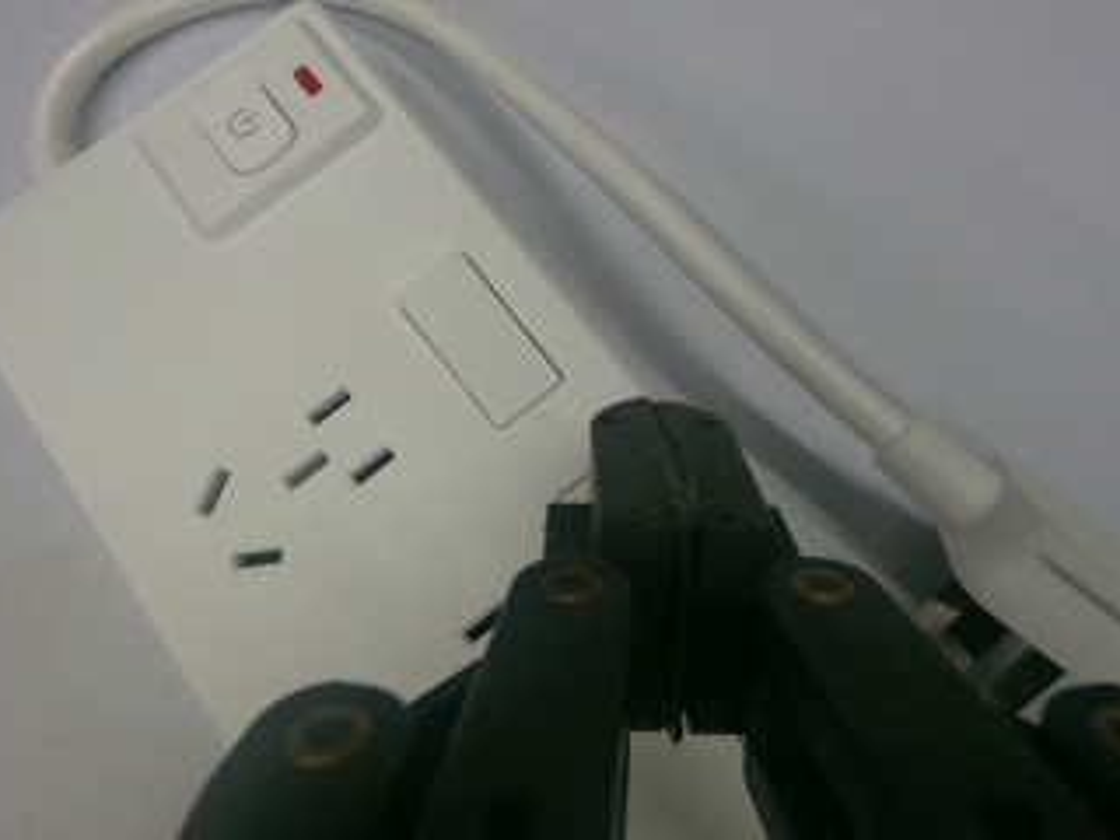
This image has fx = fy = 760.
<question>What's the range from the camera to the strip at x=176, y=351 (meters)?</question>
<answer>About 0.13 meters from the camera.</answer>
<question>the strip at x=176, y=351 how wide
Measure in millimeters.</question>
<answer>About 82 millimeters.</answer>
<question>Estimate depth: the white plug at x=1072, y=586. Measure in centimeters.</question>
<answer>10 centimeters.</answer>
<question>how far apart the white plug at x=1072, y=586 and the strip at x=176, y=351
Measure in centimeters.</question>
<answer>14 centimeters</answer>
